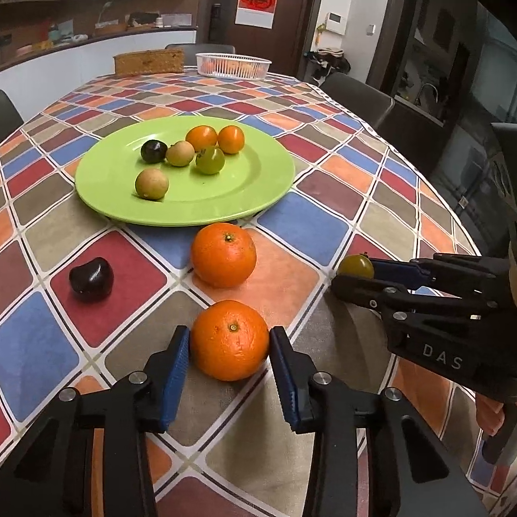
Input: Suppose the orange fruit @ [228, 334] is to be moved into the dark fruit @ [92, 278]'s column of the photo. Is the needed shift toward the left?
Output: yes
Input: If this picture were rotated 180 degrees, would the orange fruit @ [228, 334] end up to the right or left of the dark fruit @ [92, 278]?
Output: left
